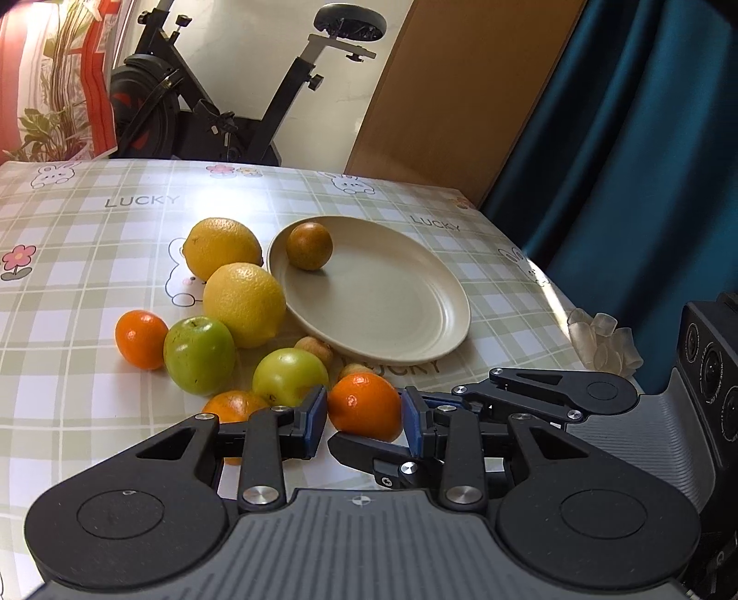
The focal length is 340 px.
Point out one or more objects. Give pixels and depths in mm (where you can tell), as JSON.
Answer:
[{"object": "bright orange mandarin", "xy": [365, 406], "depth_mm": 135}, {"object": "small orange mandarin", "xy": [141, 339], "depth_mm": 172}, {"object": "dark blue curtain", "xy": [623, 162], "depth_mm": 411}, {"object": "cream oval plate", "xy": [415, 351]}, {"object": "black exercise bike", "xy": [201, 132]}]

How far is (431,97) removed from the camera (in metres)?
0.566

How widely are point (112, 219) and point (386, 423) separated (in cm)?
32.6

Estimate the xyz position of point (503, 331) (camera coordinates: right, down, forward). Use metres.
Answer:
(0.147, 0.023, 0.348)

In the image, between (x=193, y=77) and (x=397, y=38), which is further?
(x=193, y=77)

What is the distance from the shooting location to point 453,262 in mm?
416

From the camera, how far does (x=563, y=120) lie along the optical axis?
51.4cm

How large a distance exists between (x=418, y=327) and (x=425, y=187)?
16.32 inches

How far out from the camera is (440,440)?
0.095m

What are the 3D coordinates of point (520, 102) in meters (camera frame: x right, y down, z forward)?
(0.306, -0.410, 0.544)

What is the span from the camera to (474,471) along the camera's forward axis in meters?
0.067

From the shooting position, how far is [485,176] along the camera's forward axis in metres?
0.662

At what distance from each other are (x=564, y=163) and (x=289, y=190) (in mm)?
507

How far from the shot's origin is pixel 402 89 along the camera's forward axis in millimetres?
563

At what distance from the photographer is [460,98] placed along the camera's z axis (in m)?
0.559

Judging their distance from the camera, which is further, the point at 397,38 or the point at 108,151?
the point at 108,151

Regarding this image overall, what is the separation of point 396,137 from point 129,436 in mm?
664

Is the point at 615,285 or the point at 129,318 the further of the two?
the point at 615,285
